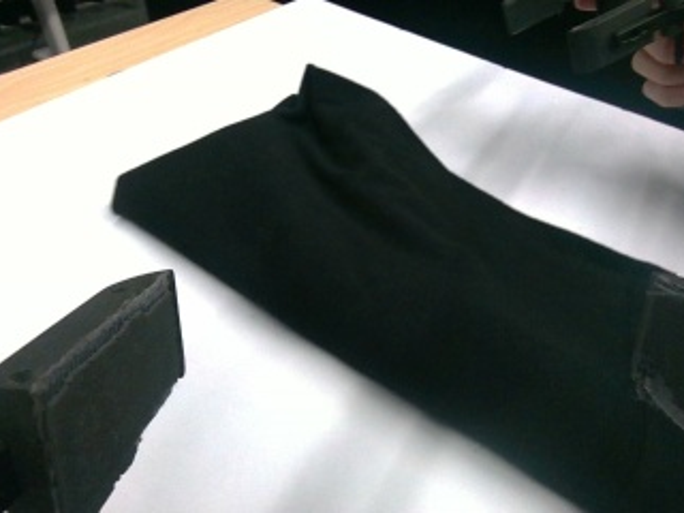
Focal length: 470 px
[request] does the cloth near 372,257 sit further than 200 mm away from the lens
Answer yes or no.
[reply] Yes
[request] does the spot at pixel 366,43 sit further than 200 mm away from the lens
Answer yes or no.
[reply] Yes
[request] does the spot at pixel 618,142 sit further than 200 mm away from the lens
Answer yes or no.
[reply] Yes
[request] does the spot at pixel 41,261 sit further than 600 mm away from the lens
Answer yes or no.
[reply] No
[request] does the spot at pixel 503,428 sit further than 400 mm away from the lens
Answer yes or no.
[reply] No
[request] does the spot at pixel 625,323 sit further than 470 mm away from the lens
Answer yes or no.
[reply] No
